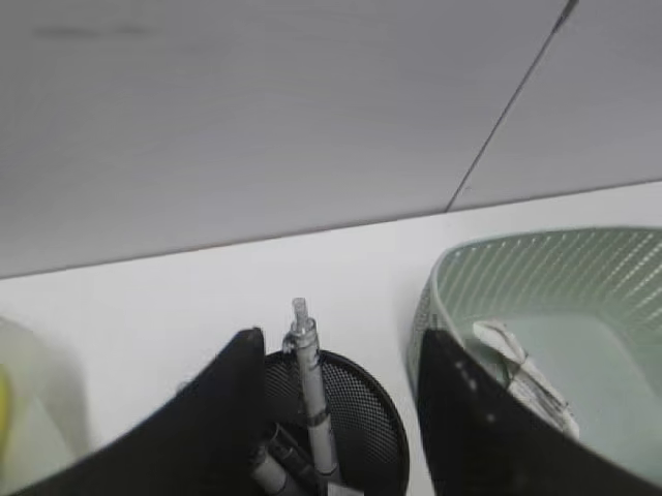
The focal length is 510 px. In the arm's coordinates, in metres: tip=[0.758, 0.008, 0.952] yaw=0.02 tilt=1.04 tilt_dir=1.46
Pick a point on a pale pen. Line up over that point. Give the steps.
Pale pen: at (312, 404)
Going straight down, the gripper lands at: (273, 470)
Gap right in the picture ~ 0.013 m
Gap up in the picture ~ 0.025 m
Picture right, in the arm's axes = (cos(yaw), sin(yaw)) = (cos(0.02), sin(0.02)) = (1.000, 0.020)
Picture up, in the arm's axes = (-sin(yaw), cos(yaw)) = (-0.020, 1.000)
Move = gap right * picture right + gap up * picture up = 0.013 * (1.000, 0.020) + 0.025 * (-0.020, 1.000) = (0.012, 0.025) m
Goal = tip + move = (0.758, 0.008) + (0.012, 0.025) = (0.770, 0.033) m
Length of the move = sqrt(0.012**2 + 0.025**2) = 0.028 m
Lined up already (within 0.02 m)? 0.028 >= 0.02, so no
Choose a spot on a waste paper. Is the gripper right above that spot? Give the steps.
Waste paper: at (522, 375)
Going straight down, the gripper lands at: (273, 470)
Gap right in the picture ~ 0.160 m
Gap up in the picture ~ 0.077 m
Picture right, in the arm's axes = (cos(yaw), sin(yaw)) = (cos(0.02), sin(0.02)) = (1.000, 0.020)
Picture up, in the arm's axes = (-sin(yaw), cos(yaw)) = (-0.020, 1.000)
Move = gap right * picture right + gap up * picture up = 0.160 * (1.000, 0.020) + 0.077 * (-0.020, 1.000) = (0.158, 0.080) m
Goal = tip + move = (0.758, 0.008) + (0.158, 0.080) = (0.916, 0.088) m
Length of the move = sqrt(0.158**2 + 0.080**2) = 0.177 m
Lined up (within 0.02 m)? 0.177 >= 0.02, so no
